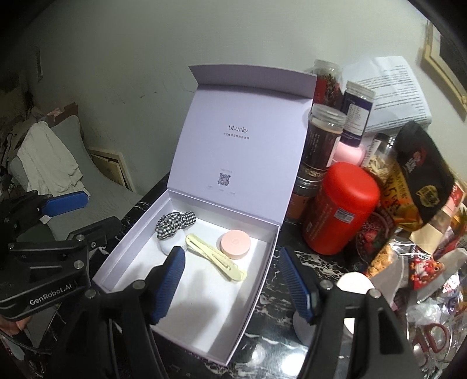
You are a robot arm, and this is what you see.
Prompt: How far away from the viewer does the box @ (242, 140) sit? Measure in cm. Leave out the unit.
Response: 28.5

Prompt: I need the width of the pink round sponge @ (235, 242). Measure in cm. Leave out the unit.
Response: 5.0

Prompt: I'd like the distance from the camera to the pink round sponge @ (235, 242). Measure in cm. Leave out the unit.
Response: 29.3

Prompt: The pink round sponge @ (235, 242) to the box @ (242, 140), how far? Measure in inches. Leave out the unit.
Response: 6.7

